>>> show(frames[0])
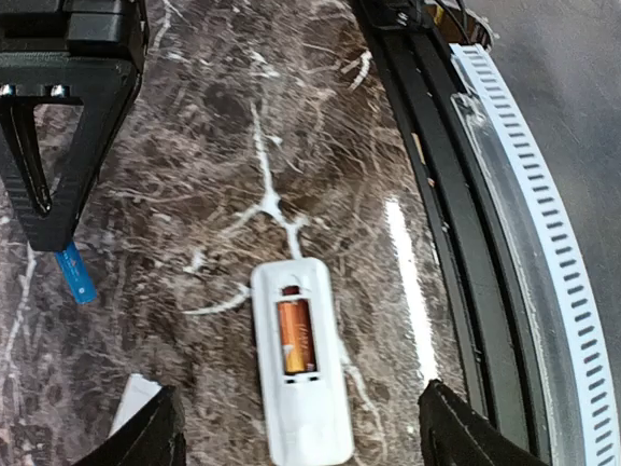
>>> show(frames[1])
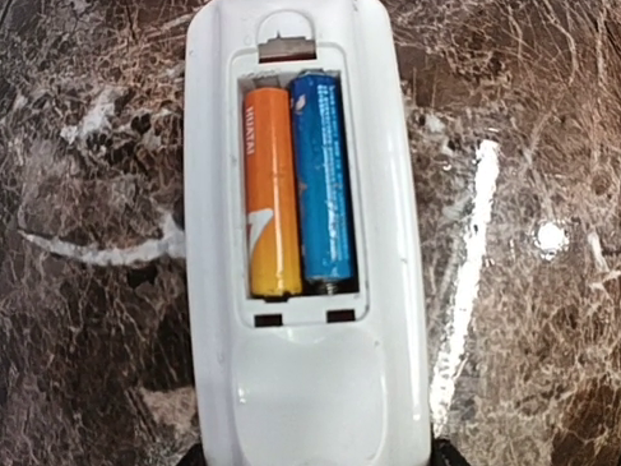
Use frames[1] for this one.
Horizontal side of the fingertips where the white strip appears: right
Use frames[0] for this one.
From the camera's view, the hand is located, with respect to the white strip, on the left.
